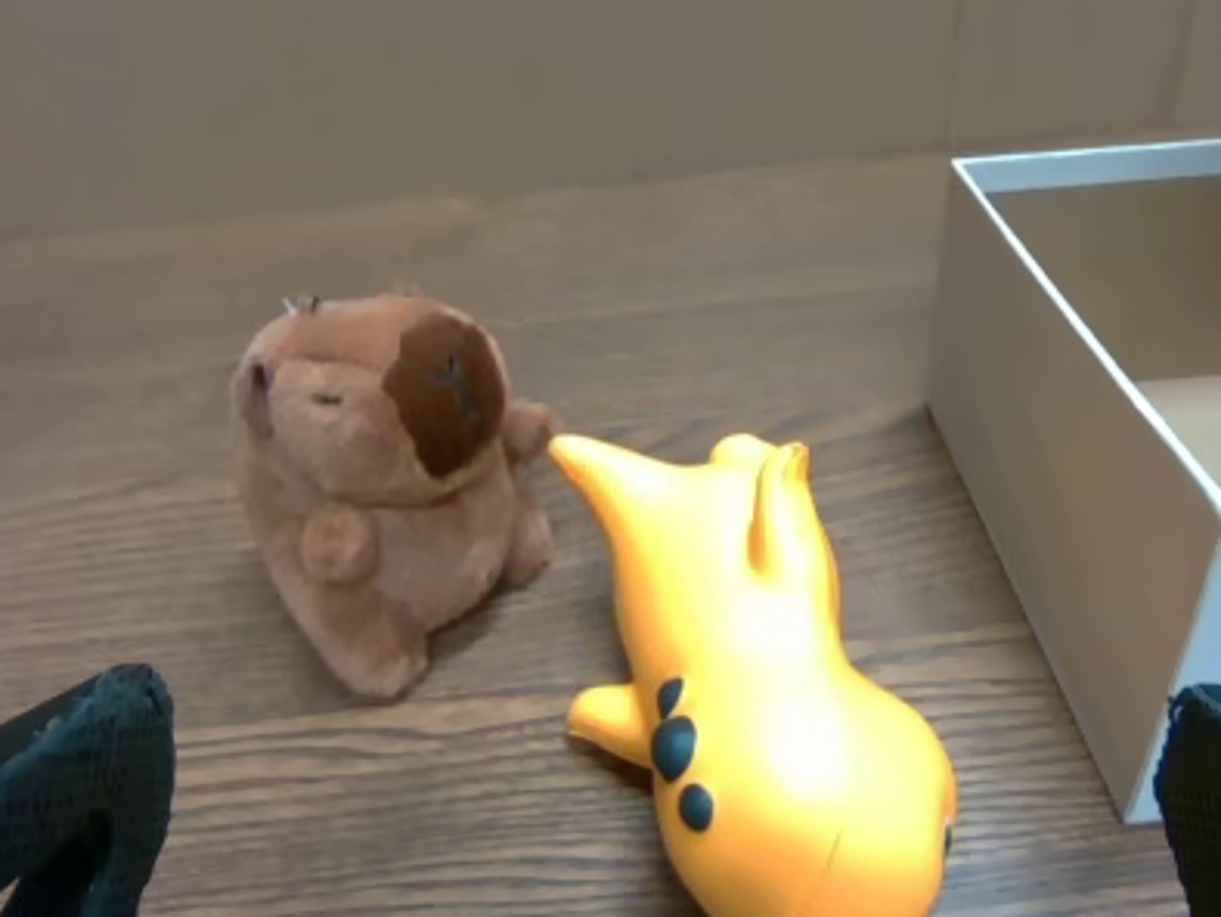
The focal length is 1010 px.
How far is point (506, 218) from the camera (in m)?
0.575
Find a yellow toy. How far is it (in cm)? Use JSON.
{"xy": [791, 757], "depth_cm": 20.1}
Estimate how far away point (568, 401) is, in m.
0.420
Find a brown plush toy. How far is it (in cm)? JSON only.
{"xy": [385, 435], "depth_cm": 25.7}
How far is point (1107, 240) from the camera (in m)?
0.363
